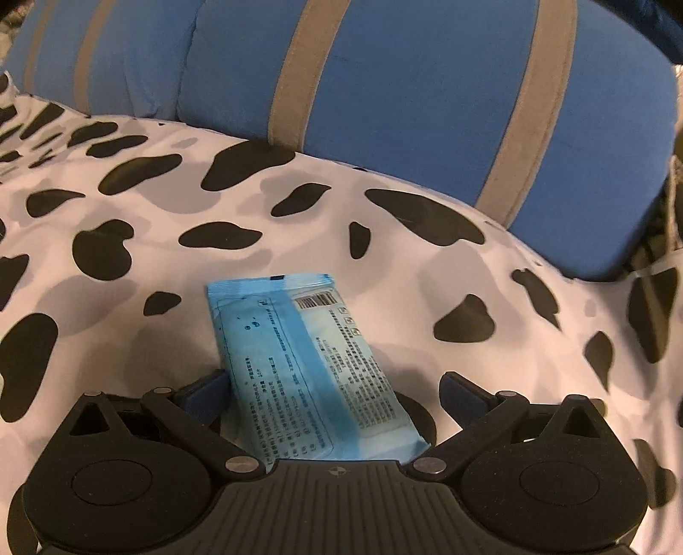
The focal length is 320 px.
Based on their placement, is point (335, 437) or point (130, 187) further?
point (130, 187)

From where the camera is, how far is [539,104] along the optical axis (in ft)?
0.68

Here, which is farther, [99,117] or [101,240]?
[99,117]

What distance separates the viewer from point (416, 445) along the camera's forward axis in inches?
5.13

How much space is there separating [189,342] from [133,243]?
11.0 centimetres

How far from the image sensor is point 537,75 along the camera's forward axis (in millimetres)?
194

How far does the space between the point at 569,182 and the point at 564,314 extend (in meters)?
0.12

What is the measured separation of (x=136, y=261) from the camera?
190 millimetres

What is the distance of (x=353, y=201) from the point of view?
25.2 cm

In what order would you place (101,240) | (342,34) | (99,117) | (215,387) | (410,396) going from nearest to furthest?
(215,387) < (410,396) < (101,240) < (342,34) < (99,117)

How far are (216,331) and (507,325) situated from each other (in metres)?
0.17

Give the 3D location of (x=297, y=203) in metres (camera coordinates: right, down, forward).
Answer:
(-0.033, -0.076, 0.252)

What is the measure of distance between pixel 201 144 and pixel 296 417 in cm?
30.3

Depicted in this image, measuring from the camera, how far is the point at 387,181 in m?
0.28

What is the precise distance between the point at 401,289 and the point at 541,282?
147mm

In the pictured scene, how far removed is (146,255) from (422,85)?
268 mm

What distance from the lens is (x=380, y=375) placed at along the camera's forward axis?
0.502 feet

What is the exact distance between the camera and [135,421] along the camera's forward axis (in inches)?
2.83

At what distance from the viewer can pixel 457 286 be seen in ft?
0.63

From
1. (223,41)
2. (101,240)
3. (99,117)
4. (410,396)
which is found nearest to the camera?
(410,396)

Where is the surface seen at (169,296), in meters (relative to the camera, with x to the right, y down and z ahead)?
(-0.102, 0.000, 0.175)

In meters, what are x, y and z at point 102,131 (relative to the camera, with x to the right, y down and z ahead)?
(-0.324, -0.227, 0.306)

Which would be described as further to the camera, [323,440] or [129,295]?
[129,295]
